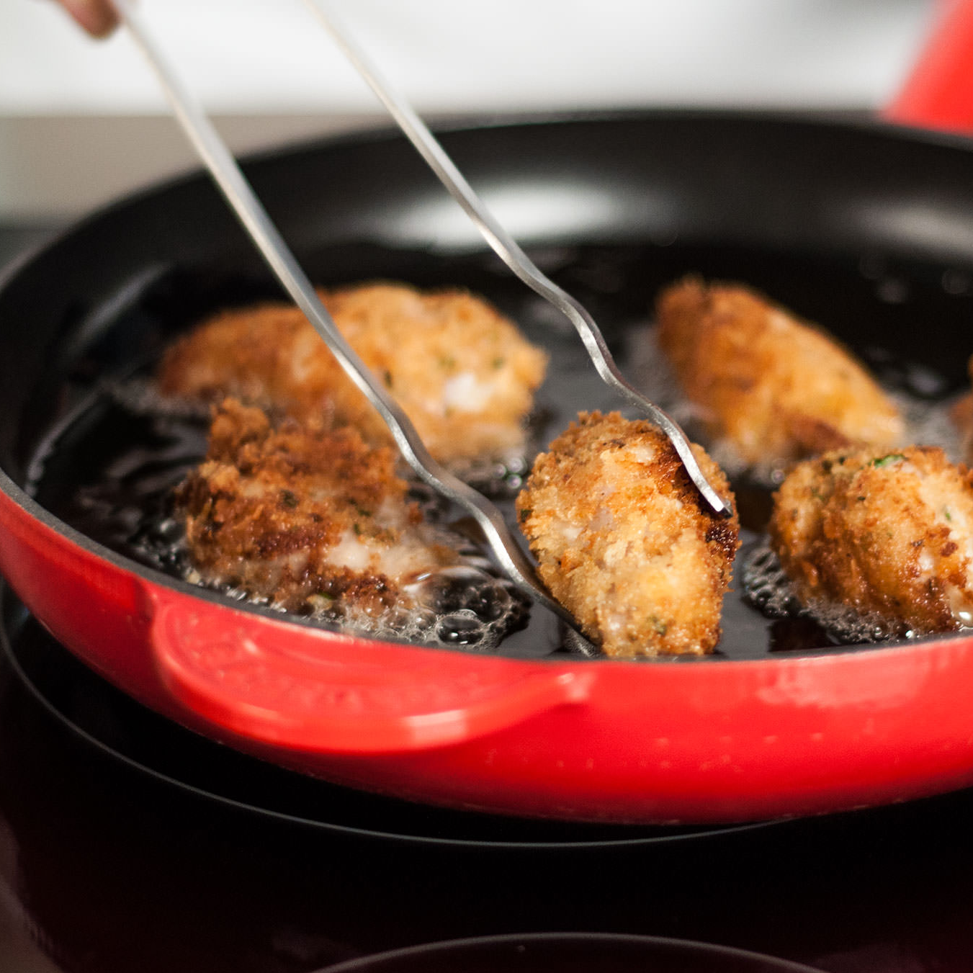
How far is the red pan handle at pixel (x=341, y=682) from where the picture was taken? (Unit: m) 0.333
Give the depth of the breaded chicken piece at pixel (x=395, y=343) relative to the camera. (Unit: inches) 19.1
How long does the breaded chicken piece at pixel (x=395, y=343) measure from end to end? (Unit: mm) 88
